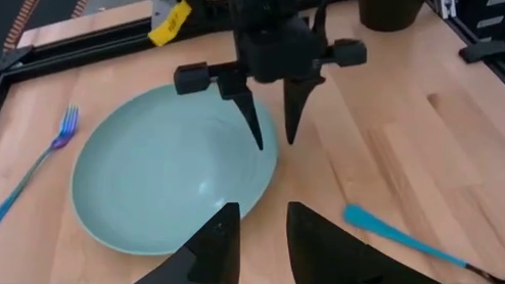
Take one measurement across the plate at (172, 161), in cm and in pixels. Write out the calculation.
Real size ≈ 24.3 cm
Edge pixels: (77, 214), (269, 116)
Size in pixels = √((269 - 77)² + (214 - 116)²) = 216 px
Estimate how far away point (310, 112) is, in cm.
42.4
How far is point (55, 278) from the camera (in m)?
0.355
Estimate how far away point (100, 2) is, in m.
2.493
